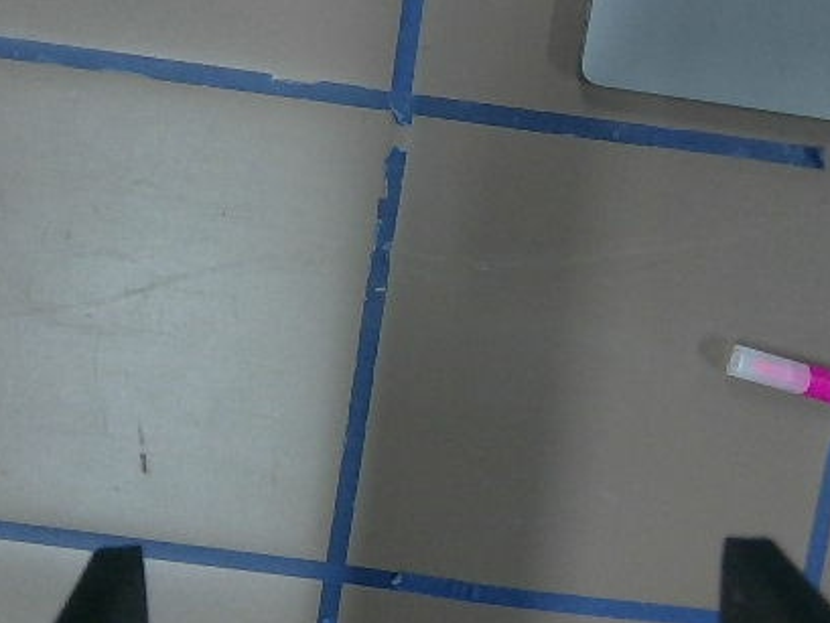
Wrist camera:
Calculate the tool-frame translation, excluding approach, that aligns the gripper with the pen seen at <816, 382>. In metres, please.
It's 0.210 metres right and 0.052 metres down in the gripper's frame.

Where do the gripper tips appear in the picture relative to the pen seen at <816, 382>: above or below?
The gripper tips appear below the pen seen at <816, 382> in the picture.

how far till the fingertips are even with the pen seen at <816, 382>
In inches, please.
It's 11.6 inches.

